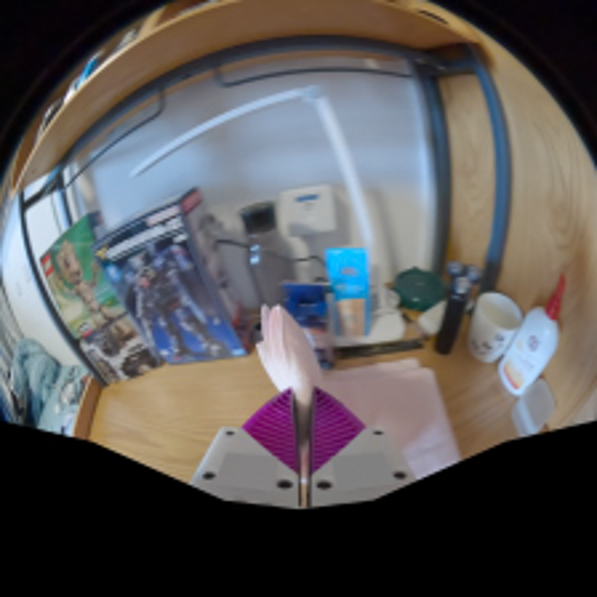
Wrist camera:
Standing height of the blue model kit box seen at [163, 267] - 0.297 m
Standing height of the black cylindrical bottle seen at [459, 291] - 0.154 m
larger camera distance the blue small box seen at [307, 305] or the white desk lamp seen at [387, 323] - The white desk lamp
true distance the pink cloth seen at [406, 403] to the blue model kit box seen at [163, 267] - 0.402 m
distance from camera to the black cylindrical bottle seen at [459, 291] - 0.259 m
